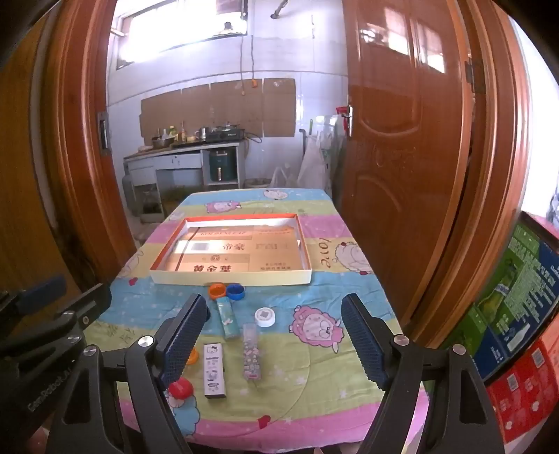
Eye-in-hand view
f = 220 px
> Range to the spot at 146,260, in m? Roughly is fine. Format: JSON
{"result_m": 0.43}
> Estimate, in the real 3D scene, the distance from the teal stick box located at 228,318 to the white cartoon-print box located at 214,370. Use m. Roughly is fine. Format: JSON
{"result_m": 0.09}
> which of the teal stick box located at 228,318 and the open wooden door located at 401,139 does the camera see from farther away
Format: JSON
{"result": "open wooden door"}
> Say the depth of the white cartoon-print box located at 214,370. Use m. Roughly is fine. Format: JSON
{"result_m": 0.22}
